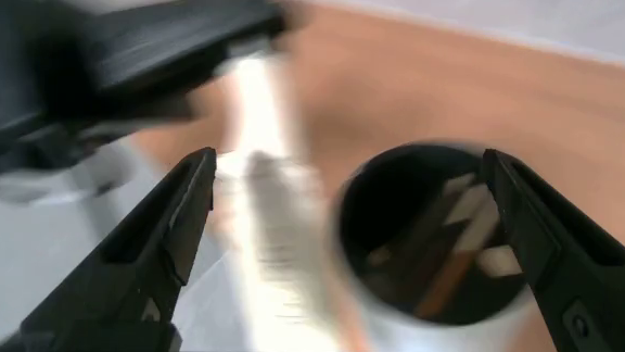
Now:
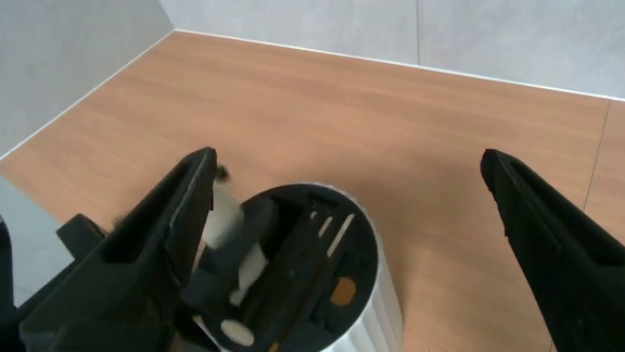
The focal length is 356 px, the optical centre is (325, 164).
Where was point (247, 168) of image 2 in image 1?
[334, 134]
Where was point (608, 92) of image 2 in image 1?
out of view
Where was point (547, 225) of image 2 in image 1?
on the gripper
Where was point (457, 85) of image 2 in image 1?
[574, 67]
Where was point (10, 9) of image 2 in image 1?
out of view
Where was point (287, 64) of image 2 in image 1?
[377, 32]
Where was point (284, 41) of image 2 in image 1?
[376, 9]
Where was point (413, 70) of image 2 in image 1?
[521, 47]
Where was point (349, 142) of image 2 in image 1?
[446, 118]
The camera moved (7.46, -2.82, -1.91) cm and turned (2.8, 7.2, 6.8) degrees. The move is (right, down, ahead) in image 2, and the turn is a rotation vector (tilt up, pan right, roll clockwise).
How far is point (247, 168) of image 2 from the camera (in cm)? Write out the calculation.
Same point in image 1: (334, 134)
Lens distortion: small
Without the rotation = (334, 134) rotated by (-2.8, -7.2, -6.8) degrees = (287, 153)
Shift in x = 287 - 247 = 40 px
Pixels from centre = 287 - 325 = -38 px
Depth = (focal length · move right - pixels from centre · move ahead) / shift = (356 · 7.46 - (-38) · (-1.91)) / 40 = (2655.76 - 72.58) / 40 = 2583.18 / 40 = 64.6 cm
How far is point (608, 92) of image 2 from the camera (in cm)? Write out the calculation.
Same point in image 1: out of view, so can't triangulate
Depth by eye ≈ 57.1 cm
